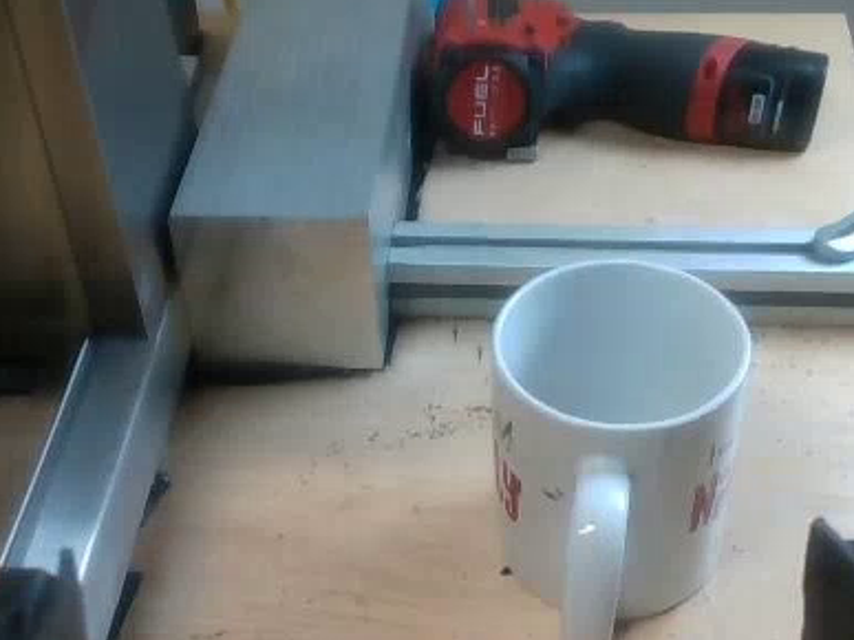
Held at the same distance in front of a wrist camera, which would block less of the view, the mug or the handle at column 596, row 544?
The handle.
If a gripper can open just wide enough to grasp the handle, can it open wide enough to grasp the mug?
No.
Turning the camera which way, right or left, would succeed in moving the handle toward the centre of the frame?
Right.
